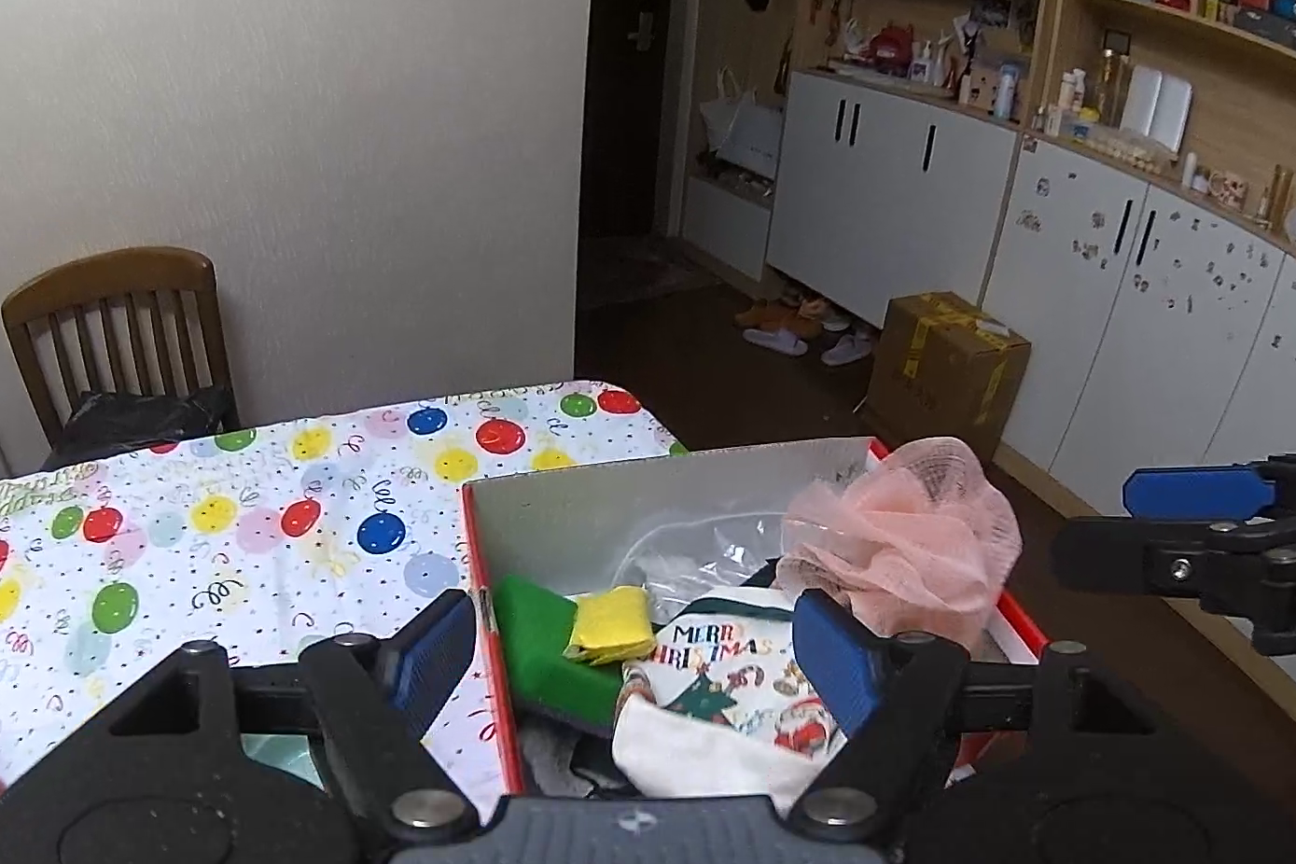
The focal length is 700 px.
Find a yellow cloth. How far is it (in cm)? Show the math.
Pixel: (613, 628)
Endpoints: (571, 633), (648, 618)
Apparent size = sqrt((648 - 571)^2 + (633 - 618)^2) = 78 px
Physical size: about 4.1 cm
Depth = focal length * physical size / apparent size = 700 * 4.1 / 78 = 36.8 cm
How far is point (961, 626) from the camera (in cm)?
27.1
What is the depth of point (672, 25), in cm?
276.6
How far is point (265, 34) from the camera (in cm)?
90.7
